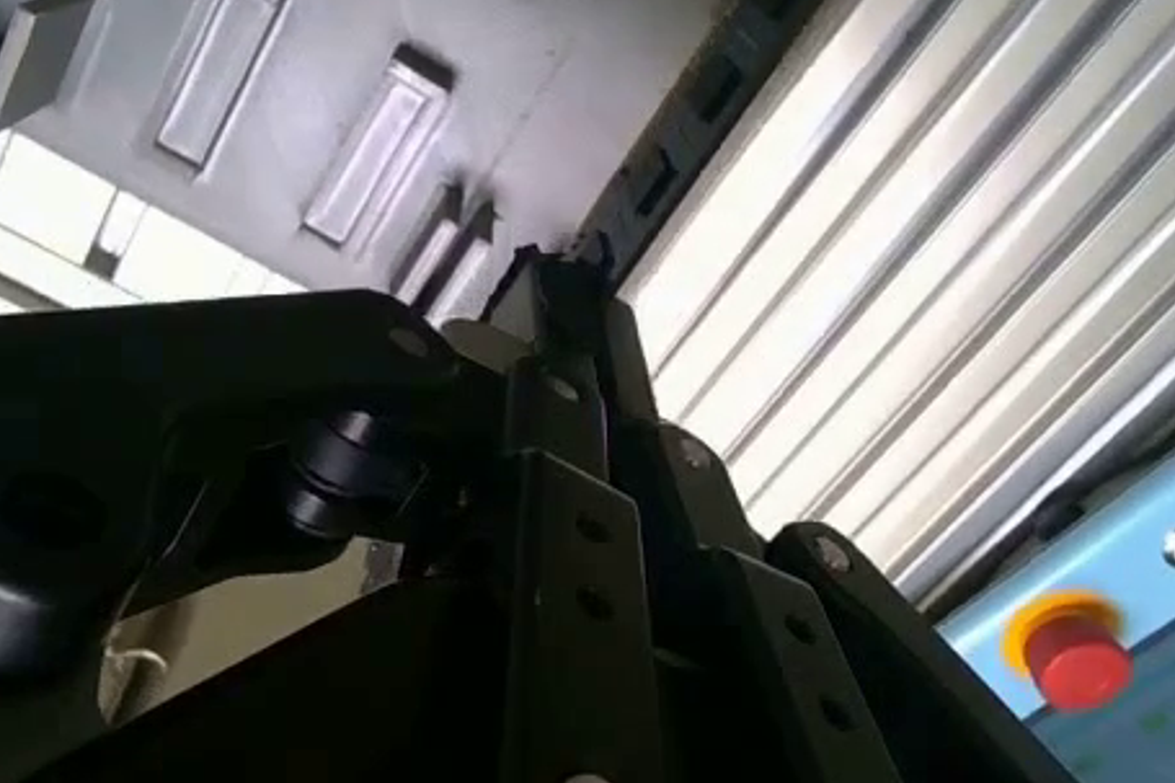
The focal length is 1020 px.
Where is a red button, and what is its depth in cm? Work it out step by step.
Pixel: (1078, 660)
Opposite edges: (1044, 621), (1106, 700)
Span in pixels = √((1106 − 1044)² + (700 − 621)²) = 100 px
Physical span ≈ 2.9 cm
Depth = focal length × physical span ÷ span in pixels = 1020 × 2.9 ÷ 100 = 29.6 cm
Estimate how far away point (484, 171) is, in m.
0.280
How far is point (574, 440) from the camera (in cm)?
11.4
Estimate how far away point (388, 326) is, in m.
0.110
